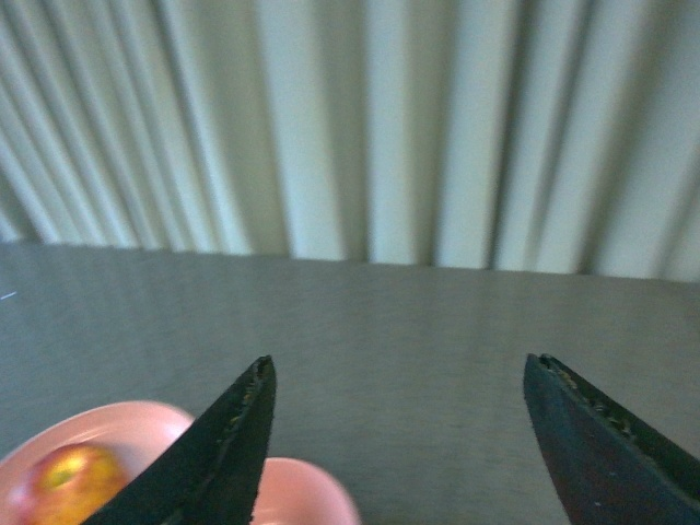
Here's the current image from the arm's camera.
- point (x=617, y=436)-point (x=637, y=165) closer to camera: point (x=617, y=436)
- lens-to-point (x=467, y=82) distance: 50 centimetres
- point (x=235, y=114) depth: 55 centimetres
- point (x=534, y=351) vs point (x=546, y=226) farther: point (x=546, y=226)
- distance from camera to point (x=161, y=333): 54 centimetres
